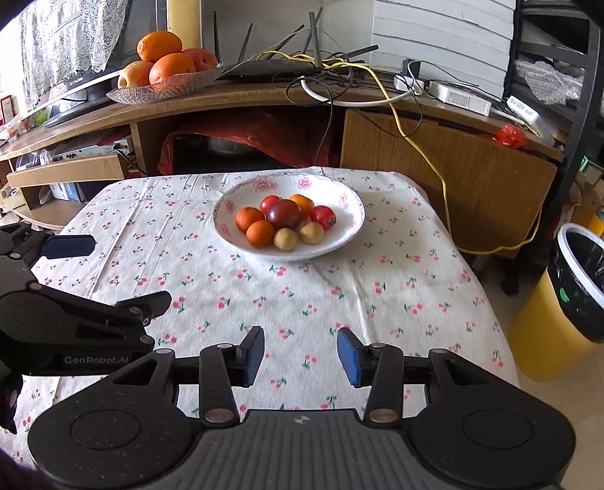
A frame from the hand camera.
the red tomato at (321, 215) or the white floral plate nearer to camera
the red tomato
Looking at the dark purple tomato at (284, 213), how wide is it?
about 39 mm
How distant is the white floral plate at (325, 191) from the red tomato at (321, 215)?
about 71 mm
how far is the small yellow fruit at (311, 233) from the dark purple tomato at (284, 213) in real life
about 37 mm
